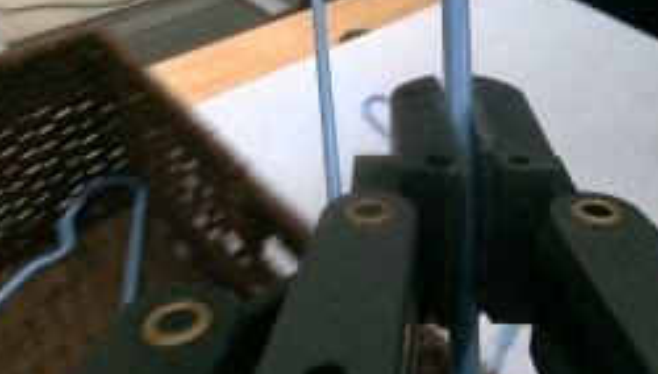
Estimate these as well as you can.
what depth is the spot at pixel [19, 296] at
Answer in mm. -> About 344 millimetres
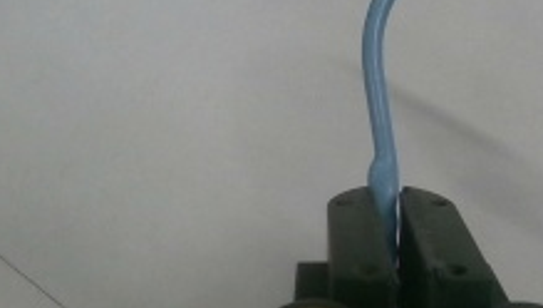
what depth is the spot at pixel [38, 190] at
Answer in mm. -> About 167 millimetres
